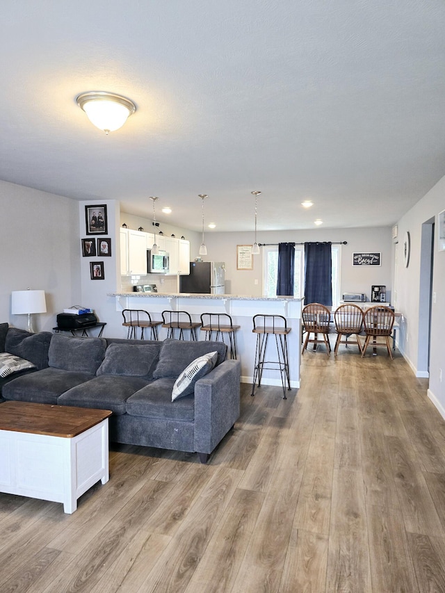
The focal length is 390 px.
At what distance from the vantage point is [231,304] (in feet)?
17.0

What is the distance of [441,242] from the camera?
4.02 meters

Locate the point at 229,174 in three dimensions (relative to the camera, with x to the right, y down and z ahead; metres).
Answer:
(0.07, -1.28, 4.07)

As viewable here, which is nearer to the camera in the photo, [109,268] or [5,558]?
[5,558]

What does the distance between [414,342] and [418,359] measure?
30 centimetres

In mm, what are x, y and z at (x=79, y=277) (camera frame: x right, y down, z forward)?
(-2110, -277, 5711)

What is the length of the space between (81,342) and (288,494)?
8.26 feet

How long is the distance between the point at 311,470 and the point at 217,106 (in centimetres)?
259

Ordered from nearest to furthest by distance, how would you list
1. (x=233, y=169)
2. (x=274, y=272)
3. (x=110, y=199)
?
(x=233, y=169) → (x=110, y=199) → (x=274, y=272)

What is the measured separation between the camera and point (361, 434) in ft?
11.4

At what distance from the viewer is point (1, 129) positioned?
280 cm

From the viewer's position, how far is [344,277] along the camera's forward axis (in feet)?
29.3

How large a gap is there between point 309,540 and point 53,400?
2.27 m

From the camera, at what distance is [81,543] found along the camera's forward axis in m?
2.06

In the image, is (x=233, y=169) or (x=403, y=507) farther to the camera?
(x=233, y=169)

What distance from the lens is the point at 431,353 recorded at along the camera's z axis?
450 centimetres

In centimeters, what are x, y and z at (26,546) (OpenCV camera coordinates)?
(-103, 132, 204)

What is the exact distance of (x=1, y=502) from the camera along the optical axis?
8.00 feet

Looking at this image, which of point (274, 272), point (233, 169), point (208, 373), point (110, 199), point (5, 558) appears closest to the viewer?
point (5, 558)

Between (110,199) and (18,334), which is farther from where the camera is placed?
(110,199)

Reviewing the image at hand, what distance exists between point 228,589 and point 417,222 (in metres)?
5.21

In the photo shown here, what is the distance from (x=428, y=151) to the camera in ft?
10.6

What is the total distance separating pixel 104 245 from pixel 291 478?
4129 mm
